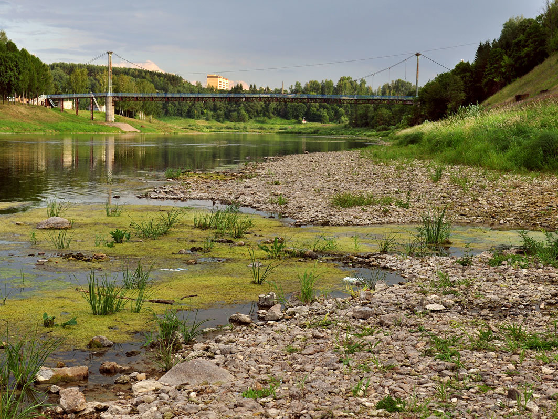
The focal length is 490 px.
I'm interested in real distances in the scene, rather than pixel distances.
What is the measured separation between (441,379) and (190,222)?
1114cm

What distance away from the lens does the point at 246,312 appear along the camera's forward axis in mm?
7872

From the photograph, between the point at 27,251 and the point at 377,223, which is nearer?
the point at 27,251

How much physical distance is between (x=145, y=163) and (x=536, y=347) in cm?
3763

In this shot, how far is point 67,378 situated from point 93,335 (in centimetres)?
133

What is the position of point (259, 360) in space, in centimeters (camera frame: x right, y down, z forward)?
(-23, 177, 581)

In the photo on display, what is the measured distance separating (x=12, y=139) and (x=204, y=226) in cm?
6605

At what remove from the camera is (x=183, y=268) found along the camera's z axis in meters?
10.3

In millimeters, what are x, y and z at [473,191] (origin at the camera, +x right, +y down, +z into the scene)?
(7604, -717, 19079)

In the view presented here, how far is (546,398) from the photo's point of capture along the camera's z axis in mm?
4519

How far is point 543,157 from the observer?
70.4 ft

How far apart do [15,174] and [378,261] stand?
81.7 ft

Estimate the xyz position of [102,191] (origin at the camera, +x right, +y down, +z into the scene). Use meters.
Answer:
(-8.14, -0.82, 22.86)

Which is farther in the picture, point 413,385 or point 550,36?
point 550,36

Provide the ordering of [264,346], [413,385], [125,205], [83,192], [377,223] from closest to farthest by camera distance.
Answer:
[413,385] → [264,346] → [377,223] → [125,205] → [83,192]

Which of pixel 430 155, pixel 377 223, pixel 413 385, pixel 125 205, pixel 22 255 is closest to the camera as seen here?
pixel 413 385

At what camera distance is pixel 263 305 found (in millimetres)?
8101

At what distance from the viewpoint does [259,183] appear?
82.0ft

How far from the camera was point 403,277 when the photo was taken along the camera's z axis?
9584mm

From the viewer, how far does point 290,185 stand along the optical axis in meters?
23.8

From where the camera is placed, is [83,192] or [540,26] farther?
[540,26]

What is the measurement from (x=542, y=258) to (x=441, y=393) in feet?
20.3

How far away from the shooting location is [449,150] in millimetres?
31062
